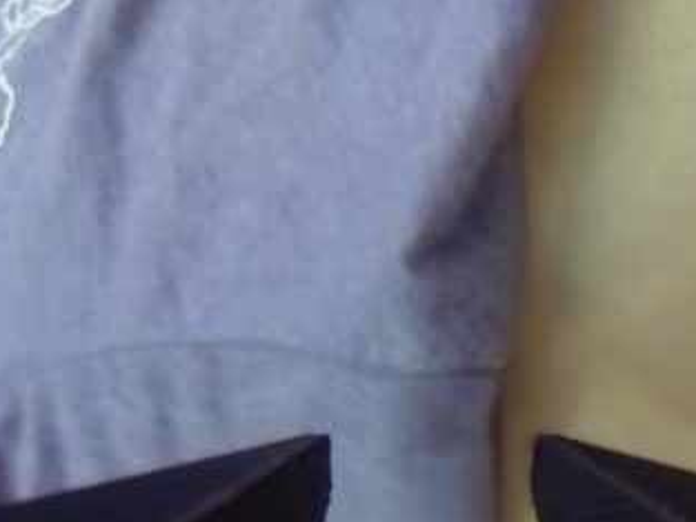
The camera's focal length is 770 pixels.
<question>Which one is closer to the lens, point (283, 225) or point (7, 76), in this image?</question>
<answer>point (283, 225)</answer>
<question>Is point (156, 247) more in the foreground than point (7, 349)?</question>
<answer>yes</answer>
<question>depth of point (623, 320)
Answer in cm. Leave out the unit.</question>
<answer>12.6</answer>
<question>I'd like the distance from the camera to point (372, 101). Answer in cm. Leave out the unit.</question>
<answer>14.9</answer>
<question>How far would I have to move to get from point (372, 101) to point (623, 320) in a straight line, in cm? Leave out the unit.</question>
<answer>6.4</answer>
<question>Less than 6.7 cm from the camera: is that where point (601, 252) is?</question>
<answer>no</answer>
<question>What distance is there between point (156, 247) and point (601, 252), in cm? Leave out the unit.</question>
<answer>10.3</answer>
